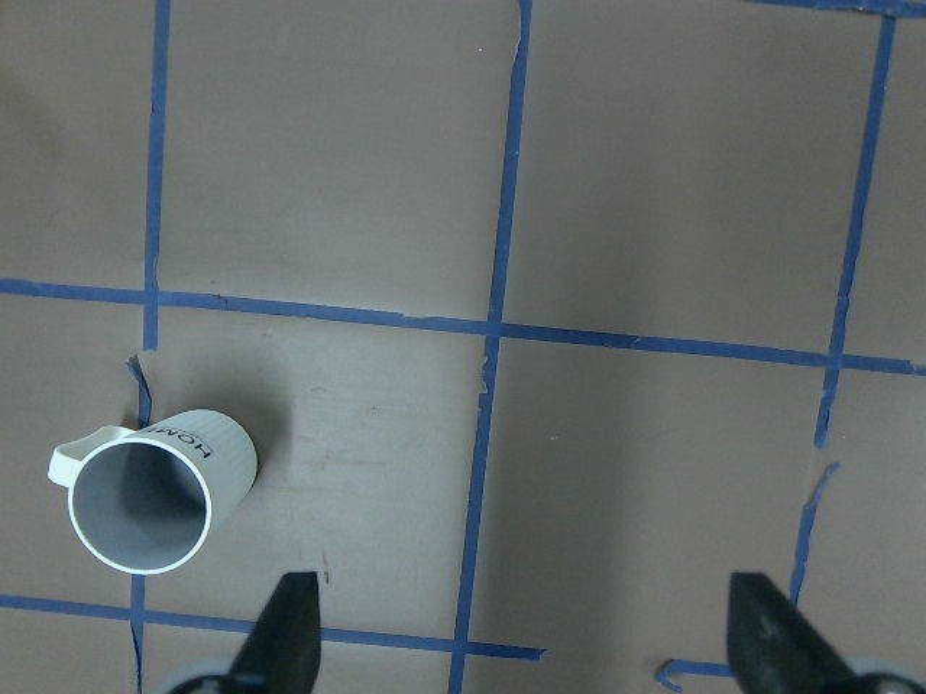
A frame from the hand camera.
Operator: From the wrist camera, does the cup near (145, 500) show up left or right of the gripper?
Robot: left
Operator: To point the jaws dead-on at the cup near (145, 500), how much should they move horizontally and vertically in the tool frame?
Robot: left: 23.3 centimeters and down: 7.8 centimeters
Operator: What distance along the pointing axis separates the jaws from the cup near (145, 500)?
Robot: around 28.6 centimeters
